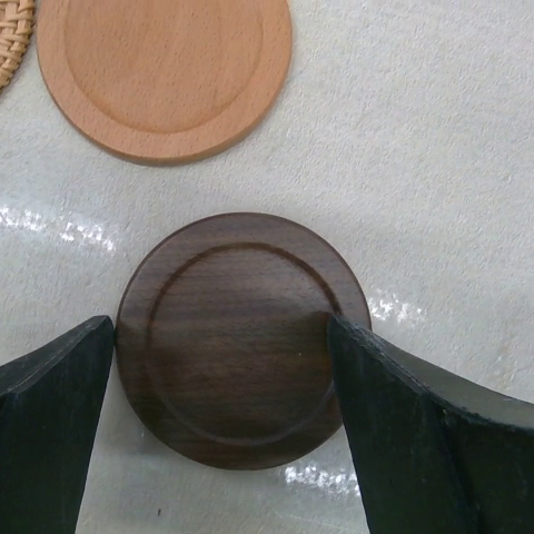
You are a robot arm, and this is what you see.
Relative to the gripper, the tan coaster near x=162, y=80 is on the left.
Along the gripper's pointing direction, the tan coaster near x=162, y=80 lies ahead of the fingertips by 2.7 in.
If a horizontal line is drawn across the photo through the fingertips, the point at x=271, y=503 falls below it.
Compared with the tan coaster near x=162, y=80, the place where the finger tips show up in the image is lower.
